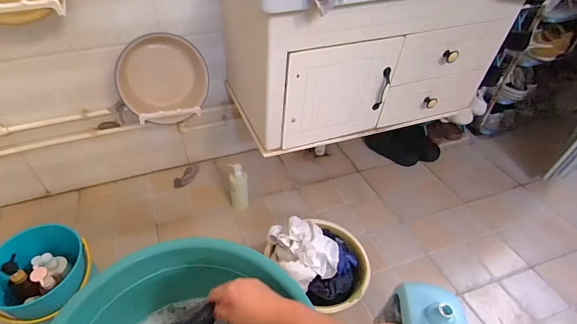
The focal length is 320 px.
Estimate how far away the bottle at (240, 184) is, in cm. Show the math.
Opposite edges: (237, 163), (240, 210)
Real span ~ 18.2 cm
Span in the image = sqrt((240 - 237)**2 + (210 - 163)**2) = 47 px
Depth = focal length * real span / span in the image = 320 * 18.2 / 47 = 123.9 cm
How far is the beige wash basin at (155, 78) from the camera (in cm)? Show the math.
Opposite edges: (114, 78), (209, 78)
Real span ~ 30.6 cm
Span in the image = 209 - 114 = 95 px
Depth = focal length * real span / span in the image = 320 * 30.6 / 95 = 103.1 cm
